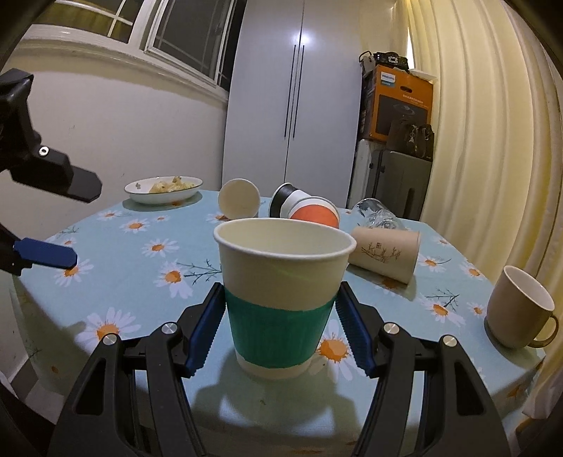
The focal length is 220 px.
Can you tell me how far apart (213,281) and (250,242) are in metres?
0.104

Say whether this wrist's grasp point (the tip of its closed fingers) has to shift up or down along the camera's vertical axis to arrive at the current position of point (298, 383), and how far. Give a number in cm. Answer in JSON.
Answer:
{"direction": "down", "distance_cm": 6.3}

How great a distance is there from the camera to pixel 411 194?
1.035m

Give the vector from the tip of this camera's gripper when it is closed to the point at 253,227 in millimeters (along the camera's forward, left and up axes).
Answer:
(9, 17, 41)

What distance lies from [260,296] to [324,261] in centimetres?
3.1

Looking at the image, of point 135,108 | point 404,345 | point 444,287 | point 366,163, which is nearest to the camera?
point 404,345

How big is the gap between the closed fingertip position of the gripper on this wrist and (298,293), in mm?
42

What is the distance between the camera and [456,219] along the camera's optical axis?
0.824 meters

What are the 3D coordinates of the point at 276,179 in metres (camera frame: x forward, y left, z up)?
(1.621, 0.016, 0.413)

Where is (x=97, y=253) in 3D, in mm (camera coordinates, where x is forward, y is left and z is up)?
(220, 252, -27)

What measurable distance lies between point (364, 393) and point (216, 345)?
113 millimetres

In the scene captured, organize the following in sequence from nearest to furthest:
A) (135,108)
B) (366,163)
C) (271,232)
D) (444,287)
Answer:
(271,232) < (444,287) < (135,108) < (366,163)

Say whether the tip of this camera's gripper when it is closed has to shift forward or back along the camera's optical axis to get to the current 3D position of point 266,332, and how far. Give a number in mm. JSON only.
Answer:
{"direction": "back", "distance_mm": 32}

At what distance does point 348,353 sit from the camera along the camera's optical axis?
0.144 meters

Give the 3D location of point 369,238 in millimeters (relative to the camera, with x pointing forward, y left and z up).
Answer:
(243, -108, -6)

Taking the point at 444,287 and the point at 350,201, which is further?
the point at 350,201

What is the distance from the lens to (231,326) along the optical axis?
0.115 meters

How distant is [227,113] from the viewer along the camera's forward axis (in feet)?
4.788

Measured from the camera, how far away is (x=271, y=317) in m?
0.093

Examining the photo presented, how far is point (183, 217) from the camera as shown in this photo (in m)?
0.374

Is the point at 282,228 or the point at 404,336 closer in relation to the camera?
the point at 404,336

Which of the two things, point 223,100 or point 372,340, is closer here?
point 372,340

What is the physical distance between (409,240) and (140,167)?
3.203 feet

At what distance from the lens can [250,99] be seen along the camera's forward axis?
1403 mm

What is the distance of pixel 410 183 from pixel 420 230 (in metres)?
0.729

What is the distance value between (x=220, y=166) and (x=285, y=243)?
5.451 feet

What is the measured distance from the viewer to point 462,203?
0.777m
